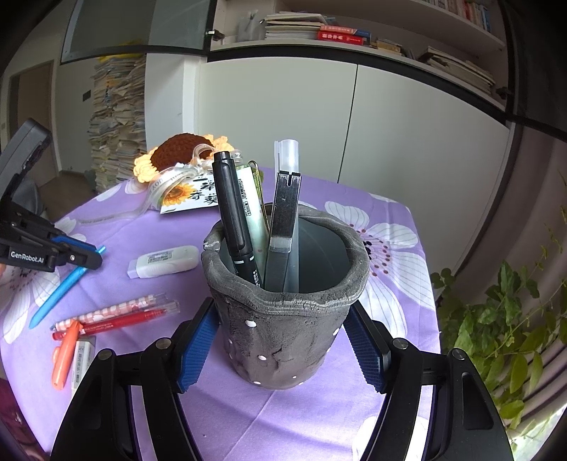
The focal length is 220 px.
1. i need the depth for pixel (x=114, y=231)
about 9.4 inches
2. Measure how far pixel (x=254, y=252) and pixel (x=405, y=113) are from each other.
about 23.9 inches
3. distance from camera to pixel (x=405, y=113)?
about 17.7 inches
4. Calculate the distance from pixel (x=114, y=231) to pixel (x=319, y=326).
about 11.8 inches
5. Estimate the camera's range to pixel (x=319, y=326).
about 2.9 inches
